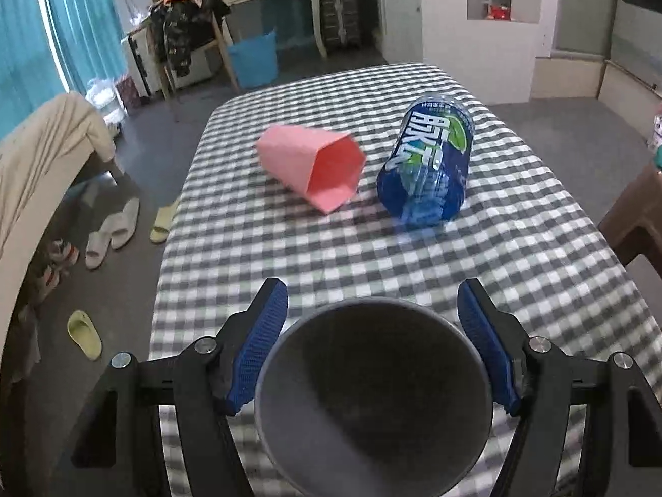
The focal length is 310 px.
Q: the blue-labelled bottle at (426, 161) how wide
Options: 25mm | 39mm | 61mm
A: 61mm
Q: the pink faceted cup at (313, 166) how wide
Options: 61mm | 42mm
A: 61mm
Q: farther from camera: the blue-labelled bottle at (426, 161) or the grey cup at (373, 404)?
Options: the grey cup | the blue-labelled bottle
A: the blue-labelled bottle
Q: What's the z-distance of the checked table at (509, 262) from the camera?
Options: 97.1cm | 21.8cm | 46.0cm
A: 21.8cm
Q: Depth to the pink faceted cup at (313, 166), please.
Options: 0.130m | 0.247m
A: 0.247m
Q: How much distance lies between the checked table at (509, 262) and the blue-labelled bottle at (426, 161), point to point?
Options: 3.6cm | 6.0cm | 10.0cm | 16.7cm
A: 10.0cm
